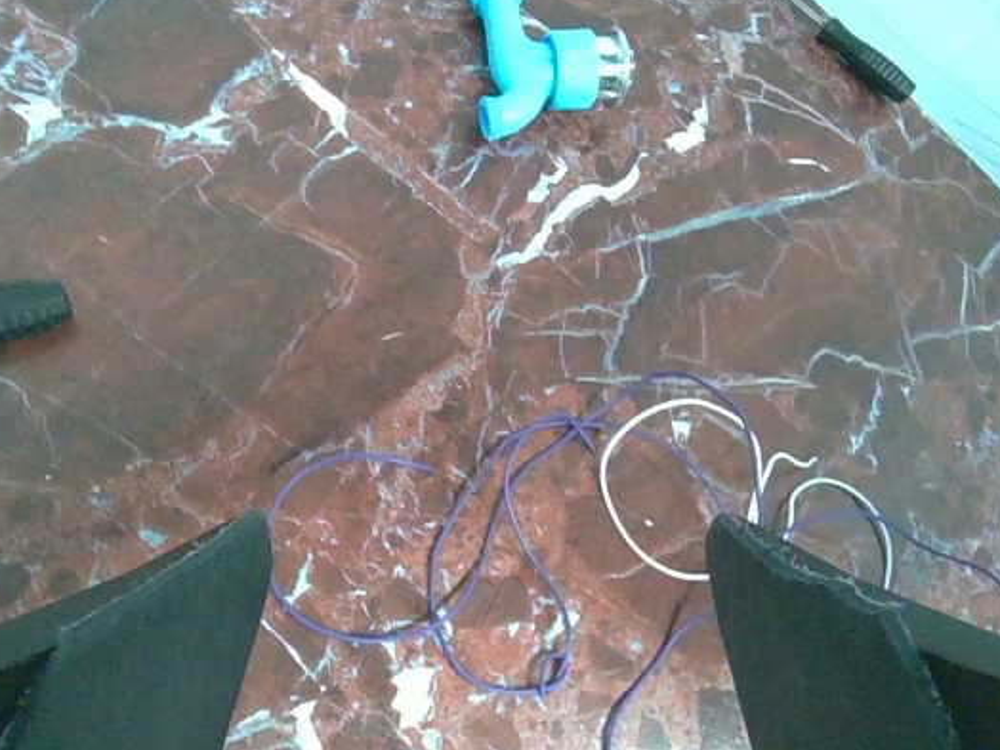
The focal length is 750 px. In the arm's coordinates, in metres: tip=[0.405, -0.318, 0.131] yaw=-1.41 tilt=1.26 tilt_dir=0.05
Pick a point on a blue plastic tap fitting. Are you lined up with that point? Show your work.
Blue plastic tap fitting: at (579, 67)
Spot straight below the gripper: (344, 611)
Gap right in the picture ≈ 0.091 m
Gap up in the picture ≈ 0.262 m
Picture right, in the arm's axes = (cos(yaw), sin(yaw)) = (cos(-1.41), sin(-1.41)) = (0.160, -0.987)
Picture up, in the arm's axes = (-sin(yaw), cos(yaw)) = (0.987, 0.160)
Move = gap right × picture right + gap up × picture up = 0.091 × (0.160, -0.987) + 0.262 × (0.987, 0.160) = (0.273, -0.048) m
Goal = tip + move = (0.405, -0.318) + (0.273, -0.048) = (0.678, -0.366) m
Distance to move = √(0.273² + (-0.048)²) = 0.277 m
Lined up (within 0.02 m)? 0.277 ≥ 0.02, so no
